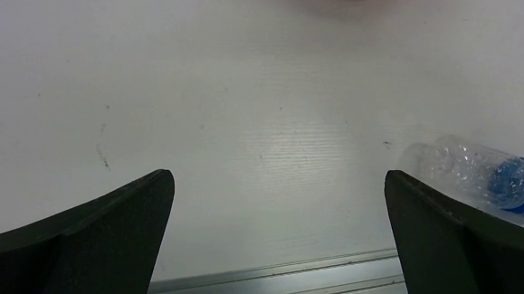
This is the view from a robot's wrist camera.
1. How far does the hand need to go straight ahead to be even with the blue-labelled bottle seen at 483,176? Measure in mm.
152 mm
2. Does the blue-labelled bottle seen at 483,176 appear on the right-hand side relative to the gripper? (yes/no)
Yes
